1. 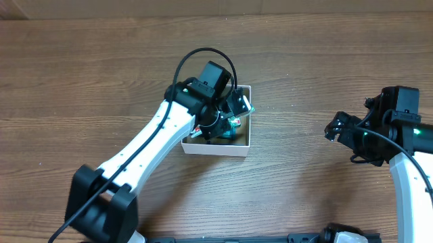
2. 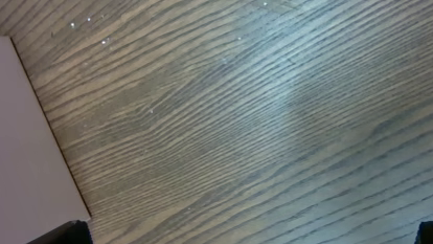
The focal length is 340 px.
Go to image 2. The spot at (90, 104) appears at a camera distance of thirty-one centimetres.
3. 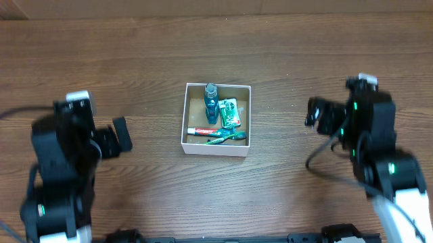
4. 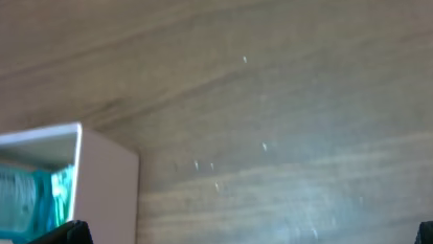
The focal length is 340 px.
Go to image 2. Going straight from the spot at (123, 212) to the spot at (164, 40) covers sixteen centimetres.
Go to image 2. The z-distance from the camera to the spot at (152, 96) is twenty-nine centimetres.
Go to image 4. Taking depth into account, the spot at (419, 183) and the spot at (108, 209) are twenty-nine centimetres apart.
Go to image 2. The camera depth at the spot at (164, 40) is twenty-eight centimetres.
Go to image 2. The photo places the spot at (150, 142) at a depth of thirty centimetres.
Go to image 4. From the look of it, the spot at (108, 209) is thirty-two centimetres from the camera.
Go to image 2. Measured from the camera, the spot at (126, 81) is thirty centimetres away.
